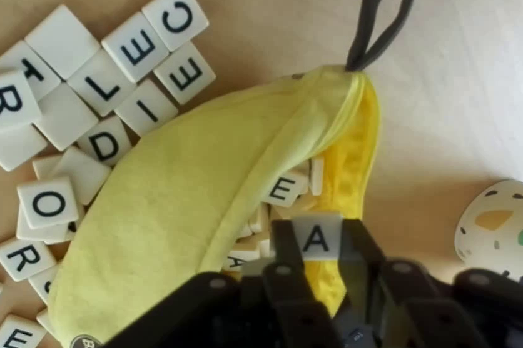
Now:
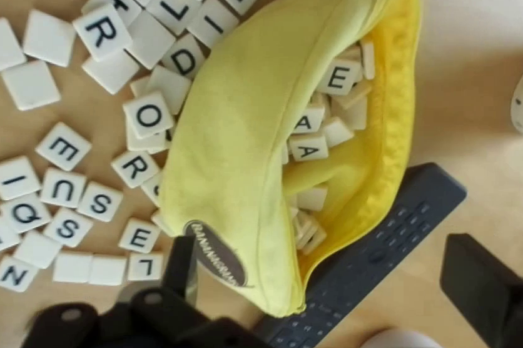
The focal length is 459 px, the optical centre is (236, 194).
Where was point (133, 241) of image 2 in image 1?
[7, 343]
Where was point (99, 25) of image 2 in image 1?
[1, 93]
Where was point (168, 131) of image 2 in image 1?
[73, 223]
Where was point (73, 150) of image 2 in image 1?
out of view
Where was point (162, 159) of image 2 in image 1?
[60, 252]
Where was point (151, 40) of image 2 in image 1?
[67, 118]
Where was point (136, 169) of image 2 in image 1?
[24, 259]
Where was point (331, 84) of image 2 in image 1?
[272, 194]
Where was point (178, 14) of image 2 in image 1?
[106, 93]
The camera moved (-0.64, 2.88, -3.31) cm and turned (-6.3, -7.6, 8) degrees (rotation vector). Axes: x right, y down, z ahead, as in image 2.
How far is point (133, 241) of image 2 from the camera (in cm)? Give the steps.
Same point in image 1: (7, 343)
Lens distortion: small
With the camera's turn undone = (7, 343) rotated by (6.3, 7.6, -8) degrees = (102, 307)
Disparity in y = 307 − 241 = 66 px
Pixels from centre = 307 − 194 = 113 px
Depth = (focal length × move down − pixels from centre × move ahead) ÷ disparity = (459 × 2.88 − 113 × (-3.31)) ÷ 66 = (1321.92 − (-374.03)) ÷ 66 = 1695.95 ÷ 66 = 25.7 cm
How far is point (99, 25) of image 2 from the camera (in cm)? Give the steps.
Same point in image 1: (1, 93)
Lens distortion: small
With the camera's turn undone = (1, 93) rotated by (6.3, 7.6, -8) degrees = (54, 75)
Disparity in y = 75 − 25 = 50 px
Pixels from centre = 75 − 194 = -119 px
Depth = (focal length × move down − pixels from centre × move ahead) ÷ disparity = (459 × 2.88 − (-119) × (-3.31)) ÷ 50 = (1321.92 − 393.89) ÷ 50 = 928.03 ÷ 50 = 18.6 cm
